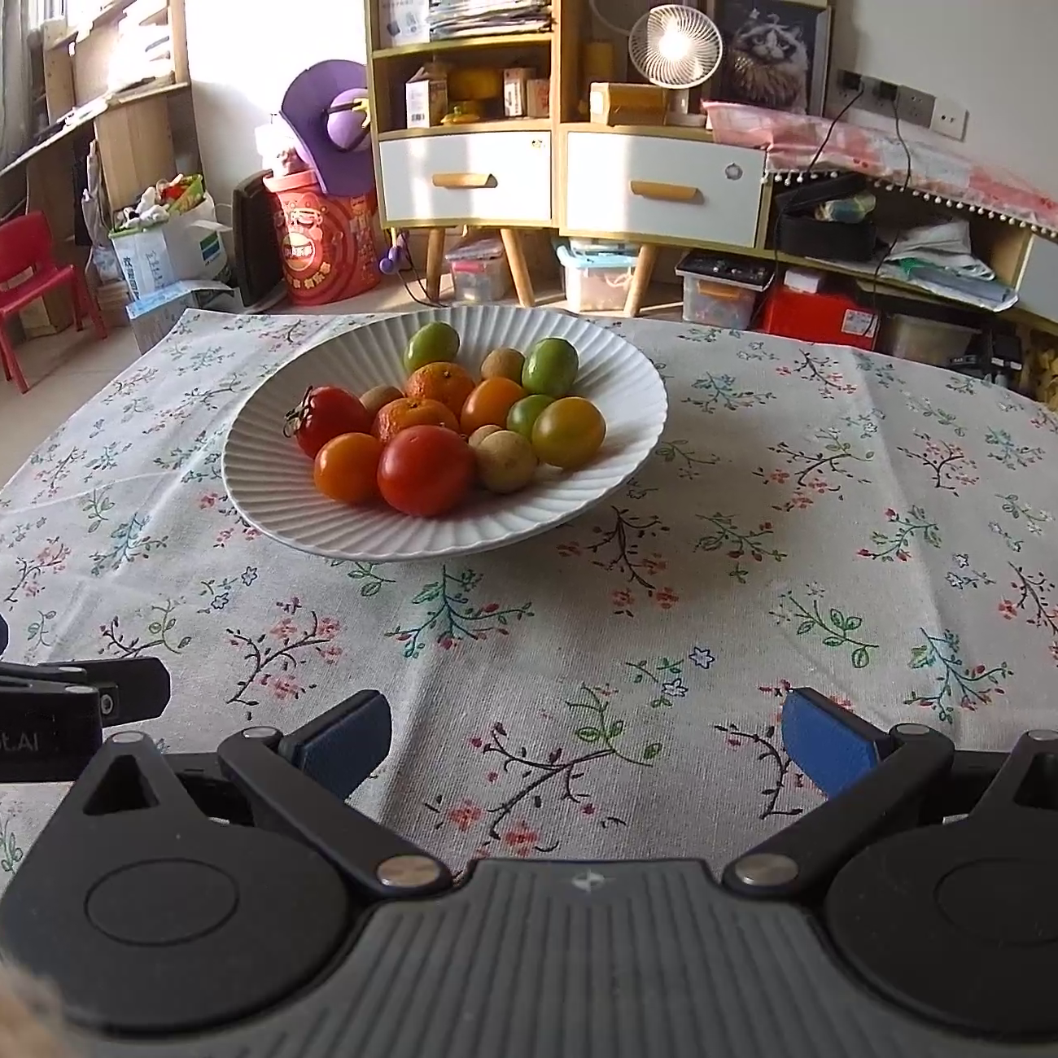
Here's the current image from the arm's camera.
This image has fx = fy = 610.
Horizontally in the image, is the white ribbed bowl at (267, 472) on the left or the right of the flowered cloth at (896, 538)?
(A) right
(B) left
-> B
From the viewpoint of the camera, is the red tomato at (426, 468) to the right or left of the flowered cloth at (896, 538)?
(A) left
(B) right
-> A
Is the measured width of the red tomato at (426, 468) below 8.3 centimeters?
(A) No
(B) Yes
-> B
